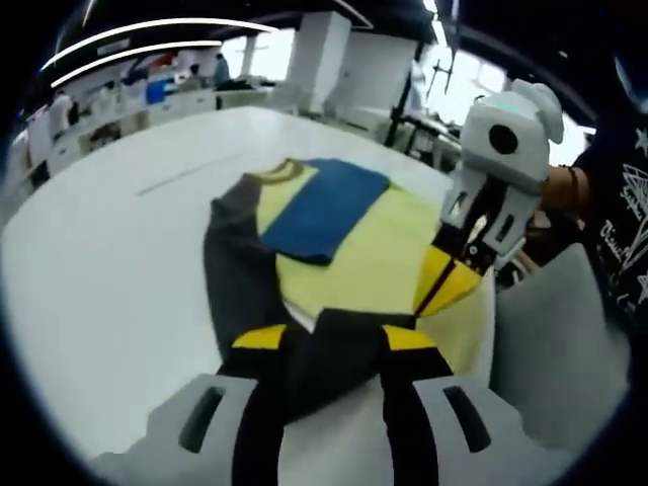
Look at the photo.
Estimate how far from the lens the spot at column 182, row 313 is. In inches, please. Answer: 6.0 inches
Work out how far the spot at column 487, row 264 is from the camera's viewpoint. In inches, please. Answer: 4.7 inches
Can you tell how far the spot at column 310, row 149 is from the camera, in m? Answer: 0.529 meters
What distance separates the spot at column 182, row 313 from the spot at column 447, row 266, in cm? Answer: 22.1 centimeters
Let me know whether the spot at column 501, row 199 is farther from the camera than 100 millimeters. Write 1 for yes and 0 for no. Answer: 1
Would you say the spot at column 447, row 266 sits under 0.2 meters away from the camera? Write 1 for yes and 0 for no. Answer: 1
